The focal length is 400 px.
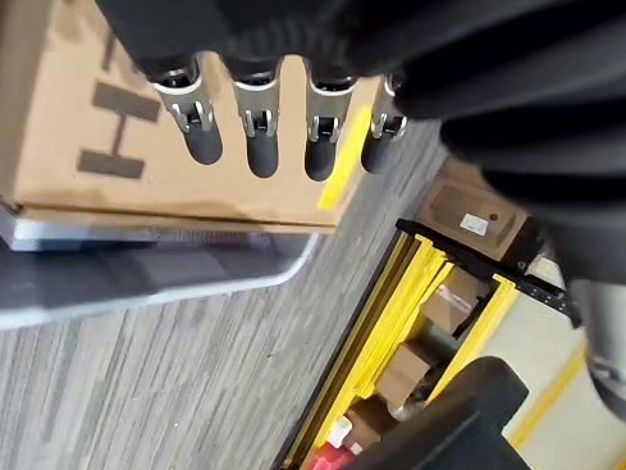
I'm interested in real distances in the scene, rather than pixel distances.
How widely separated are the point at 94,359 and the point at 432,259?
1.363m

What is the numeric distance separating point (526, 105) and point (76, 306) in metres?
0.336

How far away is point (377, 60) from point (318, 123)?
3.33 inches

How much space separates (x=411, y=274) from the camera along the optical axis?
1809mm

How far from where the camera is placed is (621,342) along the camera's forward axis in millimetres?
102

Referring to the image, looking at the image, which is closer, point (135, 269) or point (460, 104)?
point (460, 104)

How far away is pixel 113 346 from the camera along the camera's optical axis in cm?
103.1

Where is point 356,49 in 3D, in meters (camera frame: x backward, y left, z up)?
(-0.067, -0.007, 0.030)

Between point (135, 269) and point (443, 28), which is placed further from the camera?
point (135, 269)

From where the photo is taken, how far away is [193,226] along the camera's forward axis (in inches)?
12.48

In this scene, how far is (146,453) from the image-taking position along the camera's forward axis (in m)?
1.377

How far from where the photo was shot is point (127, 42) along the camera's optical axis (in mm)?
89

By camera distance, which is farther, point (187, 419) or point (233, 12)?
point (187, 419)

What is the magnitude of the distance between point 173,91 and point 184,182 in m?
0.179

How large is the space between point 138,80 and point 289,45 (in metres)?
0.192

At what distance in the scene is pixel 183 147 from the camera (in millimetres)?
276

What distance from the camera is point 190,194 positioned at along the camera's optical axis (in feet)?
0.983

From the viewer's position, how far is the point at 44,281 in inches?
11.92

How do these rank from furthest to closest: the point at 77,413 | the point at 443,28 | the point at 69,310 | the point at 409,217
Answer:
the point at 409,217 > the point at 77,413 > the point at 69,310 > the point at 443,28

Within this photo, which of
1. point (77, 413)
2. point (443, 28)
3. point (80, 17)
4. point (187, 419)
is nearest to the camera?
point (443, 28)

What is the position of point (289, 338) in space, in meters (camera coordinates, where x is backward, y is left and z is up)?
(-1.795, 0.107, -0.477)

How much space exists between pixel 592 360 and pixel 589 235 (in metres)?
0.053

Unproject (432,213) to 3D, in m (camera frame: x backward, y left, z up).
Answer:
(-1.915, -0.552, 0.098)
